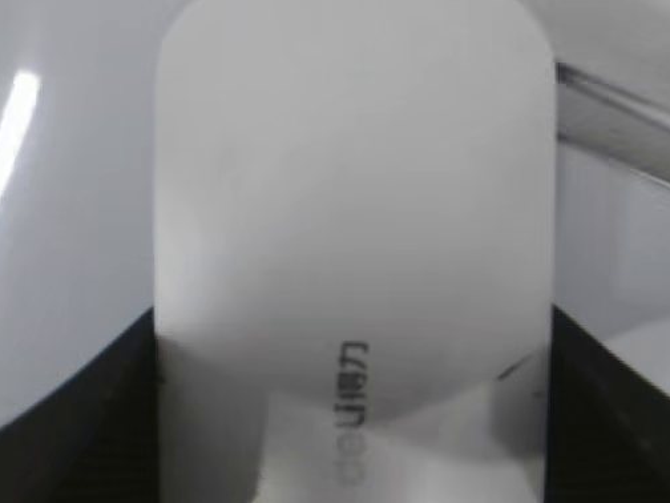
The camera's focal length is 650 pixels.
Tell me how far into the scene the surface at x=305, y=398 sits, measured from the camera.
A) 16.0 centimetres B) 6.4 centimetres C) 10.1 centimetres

C)

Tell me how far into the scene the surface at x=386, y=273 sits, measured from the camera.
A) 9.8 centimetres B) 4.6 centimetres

A)

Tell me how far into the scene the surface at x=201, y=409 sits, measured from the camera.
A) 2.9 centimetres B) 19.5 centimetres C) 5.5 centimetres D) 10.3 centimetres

D)

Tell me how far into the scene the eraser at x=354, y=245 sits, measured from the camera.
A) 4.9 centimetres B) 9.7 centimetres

B)

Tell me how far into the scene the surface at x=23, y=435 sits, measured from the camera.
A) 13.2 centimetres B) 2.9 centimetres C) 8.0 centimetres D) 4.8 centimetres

C)

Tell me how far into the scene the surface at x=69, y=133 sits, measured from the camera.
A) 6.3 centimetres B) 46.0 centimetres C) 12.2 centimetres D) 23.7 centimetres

C)

